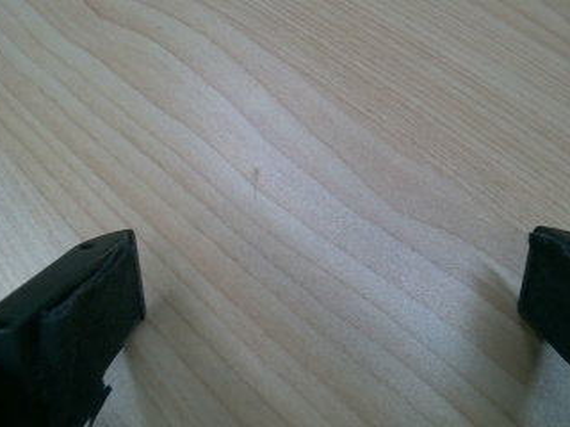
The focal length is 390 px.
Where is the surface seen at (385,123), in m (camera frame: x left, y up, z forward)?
(-0.032, 0.029, 0.122)

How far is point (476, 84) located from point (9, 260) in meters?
0.151

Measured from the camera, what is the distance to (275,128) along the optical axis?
0.122 m

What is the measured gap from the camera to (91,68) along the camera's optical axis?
0.136 meters

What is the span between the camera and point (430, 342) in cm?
9.2

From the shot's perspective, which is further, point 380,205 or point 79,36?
point 79,36

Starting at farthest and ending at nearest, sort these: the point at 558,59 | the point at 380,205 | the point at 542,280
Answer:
the point at 558,59, the point at 380,205, the point at 542,280

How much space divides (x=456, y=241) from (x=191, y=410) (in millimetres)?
79

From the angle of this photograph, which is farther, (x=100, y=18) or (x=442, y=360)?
(x=100, y=18)

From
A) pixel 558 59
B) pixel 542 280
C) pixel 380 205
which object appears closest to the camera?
pixel 542 280

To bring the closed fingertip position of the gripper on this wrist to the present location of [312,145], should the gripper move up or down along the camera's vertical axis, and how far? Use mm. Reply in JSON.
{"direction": "up", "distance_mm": 27}

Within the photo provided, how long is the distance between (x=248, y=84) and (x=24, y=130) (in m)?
0.073

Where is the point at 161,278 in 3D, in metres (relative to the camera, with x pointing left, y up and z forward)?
(0.032, -0.017, 0.101)

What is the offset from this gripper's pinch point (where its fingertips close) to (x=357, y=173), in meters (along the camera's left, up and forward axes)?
(-0.010, 0.018, 0.002)

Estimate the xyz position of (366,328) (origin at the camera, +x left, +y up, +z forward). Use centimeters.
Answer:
(-2.0, -2.8, 9.4)

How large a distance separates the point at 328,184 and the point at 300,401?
0.189ft

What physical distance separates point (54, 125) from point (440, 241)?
0.123m

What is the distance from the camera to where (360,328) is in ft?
0.308

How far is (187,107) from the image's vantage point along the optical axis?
127mm

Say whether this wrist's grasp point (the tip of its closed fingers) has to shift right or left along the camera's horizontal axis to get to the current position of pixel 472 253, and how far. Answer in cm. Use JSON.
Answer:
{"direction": "right", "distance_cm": 3.8}

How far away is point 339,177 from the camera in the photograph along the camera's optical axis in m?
0.113

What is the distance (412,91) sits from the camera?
0.128 meters

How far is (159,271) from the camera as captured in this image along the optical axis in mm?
101

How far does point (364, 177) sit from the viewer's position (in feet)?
0.371

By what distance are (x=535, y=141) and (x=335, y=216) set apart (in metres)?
0.069

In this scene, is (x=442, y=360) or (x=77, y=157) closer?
(x=442, y=360)

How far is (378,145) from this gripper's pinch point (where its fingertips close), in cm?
3.3
